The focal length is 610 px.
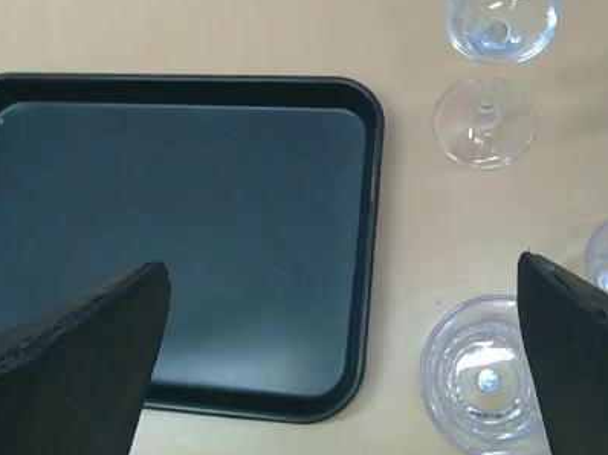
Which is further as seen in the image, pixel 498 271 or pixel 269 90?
pixel 269 90

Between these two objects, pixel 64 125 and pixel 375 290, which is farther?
pixel 64 125

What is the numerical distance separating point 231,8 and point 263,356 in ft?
0.932

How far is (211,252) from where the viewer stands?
44.5 cm

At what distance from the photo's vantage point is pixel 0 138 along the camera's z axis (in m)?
0.509

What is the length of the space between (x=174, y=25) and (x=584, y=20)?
0.330m

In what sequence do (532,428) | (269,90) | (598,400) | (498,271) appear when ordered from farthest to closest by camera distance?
1. (269,90)
2. (498,271)
3. (532,428)
4. (598,400)

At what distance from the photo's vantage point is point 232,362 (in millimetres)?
420

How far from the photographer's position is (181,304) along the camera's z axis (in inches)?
17.31

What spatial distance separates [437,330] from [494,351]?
39mm

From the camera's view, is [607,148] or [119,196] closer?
[607,148]

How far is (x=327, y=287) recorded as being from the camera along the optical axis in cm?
42.1

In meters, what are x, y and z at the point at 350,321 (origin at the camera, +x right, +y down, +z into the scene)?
(0.032, 0.063, 0.410)

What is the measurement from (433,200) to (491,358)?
114 millimetres

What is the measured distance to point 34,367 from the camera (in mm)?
94

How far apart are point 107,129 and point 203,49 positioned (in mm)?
100

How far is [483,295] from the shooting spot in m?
0.398

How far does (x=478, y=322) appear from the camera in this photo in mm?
394

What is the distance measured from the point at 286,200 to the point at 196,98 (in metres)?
0.112

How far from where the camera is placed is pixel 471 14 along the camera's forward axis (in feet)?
0.975

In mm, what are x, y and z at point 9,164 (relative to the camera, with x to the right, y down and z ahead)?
(-233, -51, 500)

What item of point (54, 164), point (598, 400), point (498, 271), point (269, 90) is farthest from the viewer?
point (54, 164)

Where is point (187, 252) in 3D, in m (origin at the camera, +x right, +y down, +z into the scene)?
(-0.084, 0.018, 0.449)
